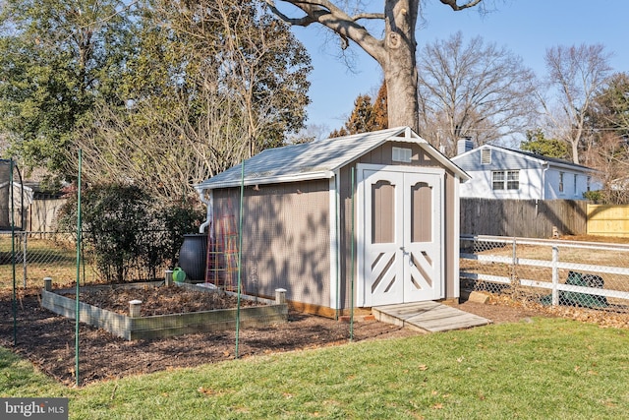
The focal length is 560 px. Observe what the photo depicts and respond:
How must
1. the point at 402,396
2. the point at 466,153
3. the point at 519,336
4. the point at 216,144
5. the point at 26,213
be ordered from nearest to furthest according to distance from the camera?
the point at 402,396
the point at 519,336
the point at 216,144
the point at 26,213
the point at 466,153

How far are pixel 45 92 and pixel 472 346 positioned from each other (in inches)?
941

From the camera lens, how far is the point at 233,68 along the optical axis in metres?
17.3

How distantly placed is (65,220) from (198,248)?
339 centimetres

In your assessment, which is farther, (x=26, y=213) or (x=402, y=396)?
(x=26, y=213)

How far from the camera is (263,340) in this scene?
736cm

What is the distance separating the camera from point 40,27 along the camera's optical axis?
1016 inches

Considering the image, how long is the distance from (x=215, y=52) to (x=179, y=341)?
1320cm

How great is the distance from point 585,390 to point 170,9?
18.8 m

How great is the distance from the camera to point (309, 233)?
941 cm

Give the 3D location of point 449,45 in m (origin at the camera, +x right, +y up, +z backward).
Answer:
(11.22, 13.63, -46.56)

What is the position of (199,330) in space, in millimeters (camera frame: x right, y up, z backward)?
(-1592, -1653, -7730)

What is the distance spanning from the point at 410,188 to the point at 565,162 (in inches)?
1037

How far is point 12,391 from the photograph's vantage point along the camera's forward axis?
16.7 feet

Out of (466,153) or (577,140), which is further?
(577,140)

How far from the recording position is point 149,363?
20.2 feet

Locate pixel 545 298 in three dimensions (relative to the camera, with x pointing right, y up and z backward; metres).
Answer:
(4.25, -1.63, -10.30)

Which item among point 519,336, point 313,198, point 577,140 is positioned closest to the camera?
point 519,336

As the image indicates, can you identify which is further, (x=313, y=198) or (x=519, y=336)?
(x=313, y=198)

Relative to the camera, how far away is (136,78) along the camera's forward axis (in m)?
21.5

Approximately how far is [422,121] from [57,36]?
29034mm

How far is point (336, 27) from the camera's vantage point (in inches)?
595

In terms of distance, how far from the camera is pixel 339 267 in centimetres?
887
